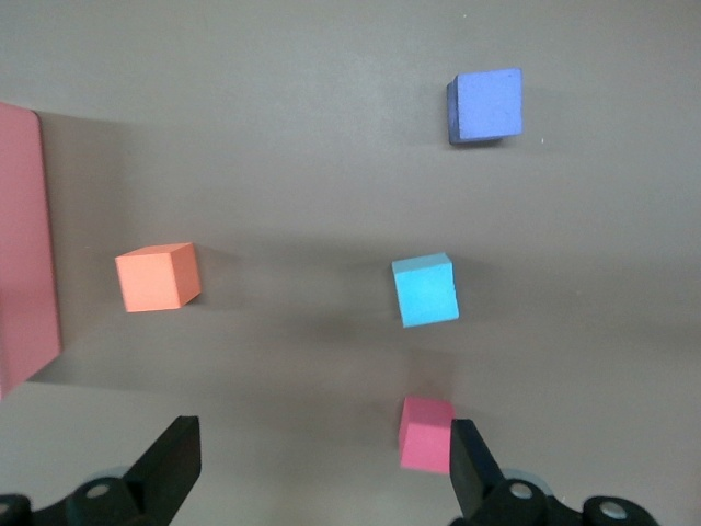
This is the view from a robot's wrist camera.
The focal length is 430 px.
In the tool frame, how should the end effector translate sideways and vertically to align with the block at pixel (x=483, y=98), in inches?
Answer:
right: 5.1 in and up: 7.8 in
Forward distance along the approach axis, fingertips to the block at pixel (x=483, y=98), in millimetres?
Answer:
241 mm
